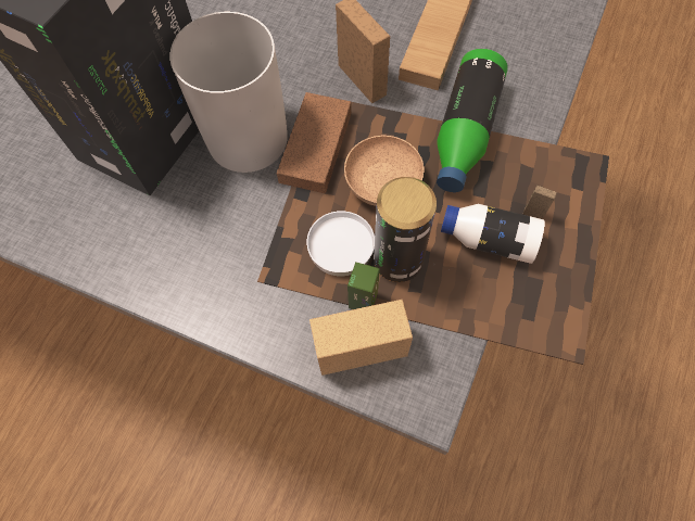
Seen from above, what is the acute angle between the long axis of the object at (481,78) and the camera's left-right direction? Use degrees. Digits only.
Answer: 72
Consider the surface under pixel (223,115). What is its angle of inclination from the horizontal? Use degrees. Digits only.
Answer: 90
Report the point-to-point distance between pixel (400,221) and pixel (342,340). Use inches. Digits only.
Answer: 5
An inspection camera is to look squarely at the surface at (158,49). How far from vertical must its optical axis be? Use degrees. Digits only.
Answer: 90
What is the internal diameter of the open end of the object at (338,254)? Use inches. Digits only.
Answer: 3
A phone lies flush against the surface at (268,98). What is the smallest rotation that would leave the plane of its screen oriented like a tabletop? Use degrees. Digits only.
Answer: 90
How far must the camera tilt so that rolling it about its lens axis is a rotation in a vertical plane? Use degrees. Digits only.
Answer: 66
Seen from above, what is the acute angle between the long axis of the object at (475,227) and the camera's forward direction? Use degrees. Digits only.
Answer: 71
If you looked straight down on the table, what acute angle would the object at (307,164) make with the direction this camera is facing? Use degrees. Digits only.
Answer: 18
